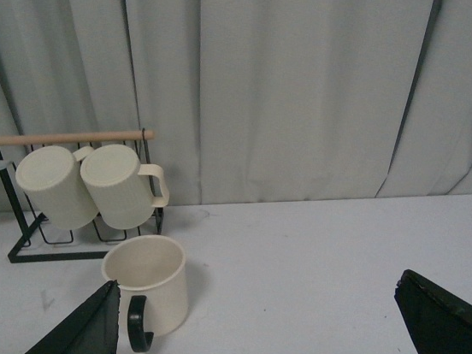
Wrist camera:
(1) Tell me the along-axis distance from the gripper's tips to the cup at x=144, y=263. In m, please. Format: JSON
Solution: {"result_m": 0.267}
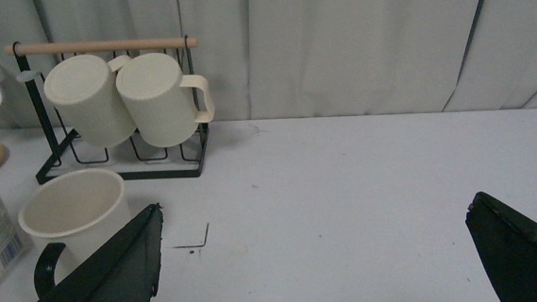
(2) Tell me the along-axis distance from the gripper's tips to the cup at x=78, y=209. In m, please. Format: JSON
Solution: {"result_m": 0.230}
